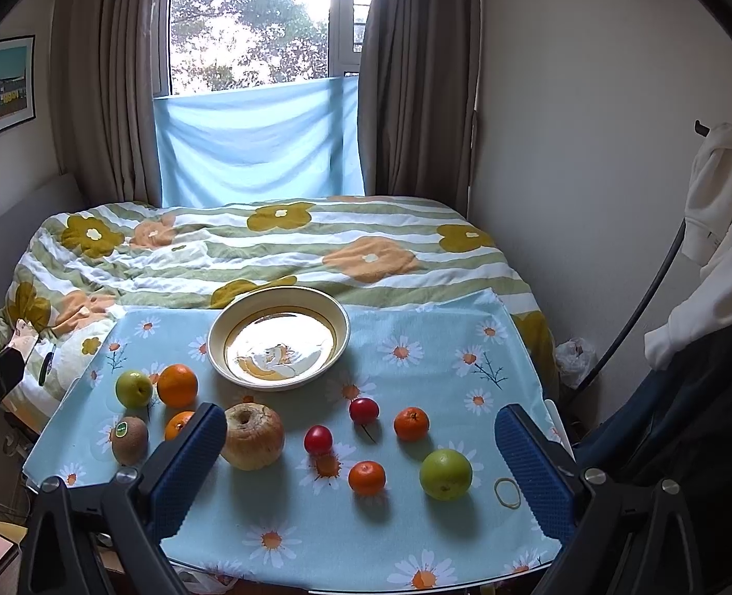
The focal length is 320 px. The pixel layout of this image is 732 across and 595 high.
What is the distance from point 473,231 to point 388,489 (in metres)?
1.058

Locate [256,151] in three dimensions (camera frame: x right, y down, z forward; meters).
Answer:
(-0.560, -0.762, 1.457)

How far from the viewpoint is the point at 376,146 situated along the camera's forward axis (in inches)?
56.56

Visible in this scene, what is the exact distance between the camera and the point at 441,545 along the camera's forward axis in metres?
0.226

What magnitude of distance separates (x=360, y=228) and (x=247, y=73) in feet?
3.506

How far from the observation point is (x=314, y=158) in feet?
5.056

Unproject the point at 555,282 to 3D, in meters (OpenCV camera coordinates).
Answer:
(0.634, -0.060, 0.931)

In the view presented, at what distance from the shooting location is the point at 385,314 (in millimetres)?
499

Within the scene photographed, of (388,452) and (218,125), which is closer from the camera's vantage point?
(388,452)

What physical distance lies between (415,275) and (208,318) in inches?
23.45

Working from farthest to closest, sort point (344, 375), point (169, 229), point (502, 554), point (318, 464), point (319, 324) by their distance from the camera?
point (169, 229) → point (319, 324) → point (344, 375) → point (318, 464) → point (502, 554)

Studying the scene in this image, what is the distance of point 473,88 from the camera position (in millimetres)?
1198

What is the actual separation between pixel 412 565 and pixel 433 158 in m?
1.585

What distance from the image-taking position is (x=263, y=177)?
1.536 m

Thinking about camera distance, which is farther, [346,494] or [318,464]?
[318,464]

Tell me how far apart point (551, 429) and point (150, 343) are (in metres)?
0.578

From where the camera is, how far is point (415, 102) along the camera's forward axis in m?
1.290

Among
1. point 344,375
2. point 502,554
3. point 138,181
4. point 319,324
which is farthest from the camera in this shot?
point 138,181

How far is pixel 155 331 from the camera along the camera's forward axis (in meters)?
0.446

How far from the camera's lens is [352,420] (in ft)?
1.101

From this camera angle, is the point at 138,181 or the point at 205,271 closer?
the point at 205,271

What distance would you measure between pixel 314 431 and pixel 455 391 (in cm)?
18.4

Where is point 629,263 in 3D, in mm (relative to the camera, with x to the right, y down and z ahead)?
(675, -100, 608)
